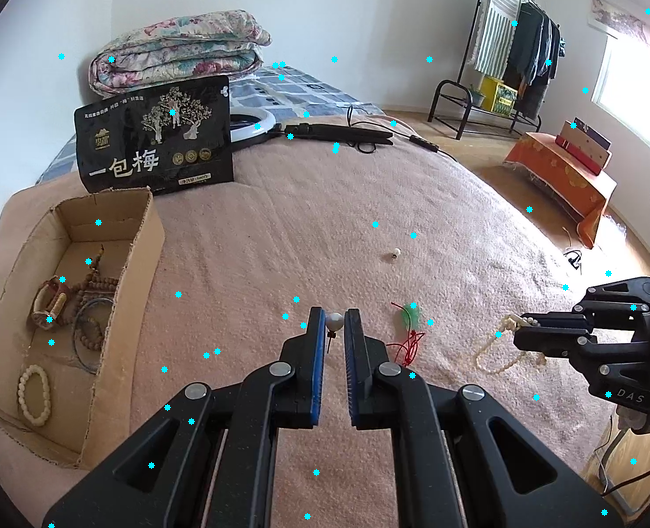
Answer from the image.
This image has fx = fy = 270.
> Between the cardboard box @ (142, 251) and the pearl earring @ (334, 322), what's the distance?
approx 18 cm
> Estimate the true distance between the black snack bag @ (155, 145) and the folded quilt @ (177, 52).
Roughly 80 cm.
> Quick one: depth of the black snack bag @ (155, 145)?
Its depth is about 29 cm.
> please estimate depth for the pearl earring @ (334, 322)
The pearl earring @ (334, 322) sits about 13 cm away.
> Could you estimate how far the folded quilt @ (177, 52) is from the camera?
Estimated at 67 cm.
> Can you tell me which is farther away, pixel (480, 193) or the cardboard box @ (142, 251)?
Pixel (480, 193).
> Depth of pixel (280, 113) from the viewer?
I'd estimate 61 cm.
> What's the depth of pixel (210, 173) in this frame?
Roughly 33 cm from the viewpoint.
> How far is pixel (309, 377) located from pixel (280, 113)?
68 cm
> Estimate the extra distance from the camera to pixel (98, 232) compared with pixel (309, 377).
Around 16 cm deeper.
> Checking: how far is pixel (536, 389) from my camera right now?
Somewhere near 19 cm.
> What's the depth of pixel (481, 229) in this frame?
The camera is 35 cm from pixel (481, 229).
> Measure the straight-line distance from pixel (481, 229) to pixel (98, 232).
51 cm
